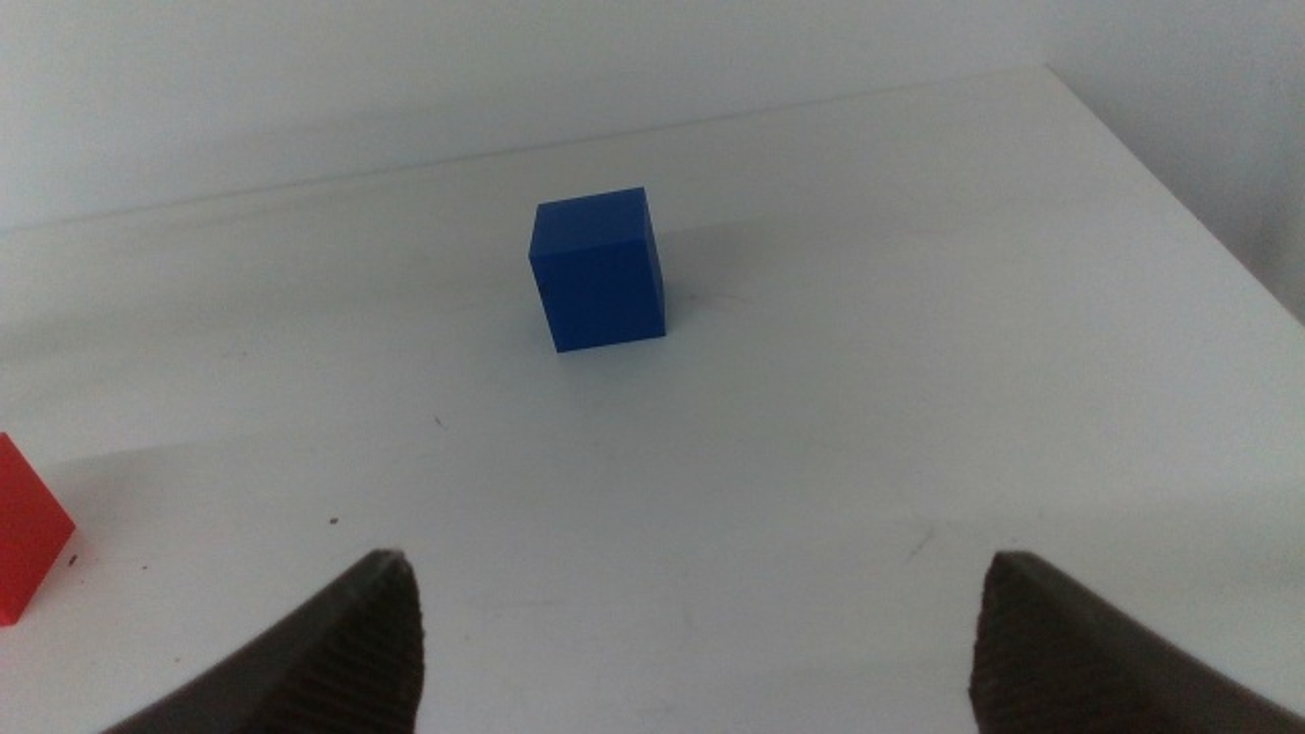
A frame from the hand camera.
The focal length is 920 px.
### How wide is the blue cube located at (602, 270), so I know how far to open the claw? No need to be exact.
54 millimeters

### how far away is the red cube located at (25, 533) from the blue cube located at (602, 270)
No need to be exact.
244 millimeters

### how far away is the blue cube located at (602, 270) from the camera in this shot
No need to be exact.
398 millimeters

